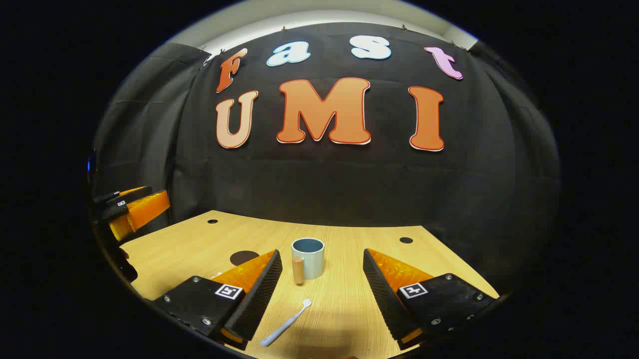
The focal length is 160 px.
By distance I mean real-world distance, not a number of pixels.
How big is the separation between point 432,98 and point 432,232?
678 mm

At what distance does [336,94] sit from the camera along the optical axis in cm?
52.0

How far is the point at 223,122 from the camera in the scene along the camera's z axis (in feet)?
2.193

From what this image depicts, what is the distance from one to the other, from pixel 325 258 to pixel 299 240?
0.137 metres

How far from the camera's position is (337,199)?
651mm

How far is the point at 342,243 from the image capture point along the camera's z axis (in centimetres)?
53.2

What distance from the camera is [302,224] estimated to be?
709 mm

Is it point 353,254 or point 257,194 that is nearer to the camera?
point 353,254

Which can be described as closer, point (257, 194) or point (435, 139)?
point (435, 139)

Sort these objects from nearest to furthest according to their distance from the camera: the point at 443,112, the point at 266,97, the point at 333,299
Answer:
1. the point at 333,299
2. the point at 443,112
3. the point at 266,97

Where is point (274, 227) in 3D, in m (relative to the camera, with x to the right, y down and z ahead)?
(-0.203, 0.215, 0.658)

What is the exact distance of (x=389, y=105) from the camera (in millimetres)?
490

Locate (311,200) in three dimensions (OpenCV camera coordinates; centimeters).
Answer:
(-4.0, 7.8, 67.6)

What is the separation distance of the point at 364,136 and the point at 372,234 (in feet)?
1.426

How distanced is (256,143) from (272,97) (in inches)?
9.61

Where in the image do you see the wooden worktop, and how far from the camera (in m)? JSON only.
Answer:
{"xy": [349, 299], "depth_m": 0.252}

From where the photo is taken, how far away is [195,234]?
1.531 ft

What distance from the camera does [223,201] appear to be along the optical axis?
78.9 centimetres
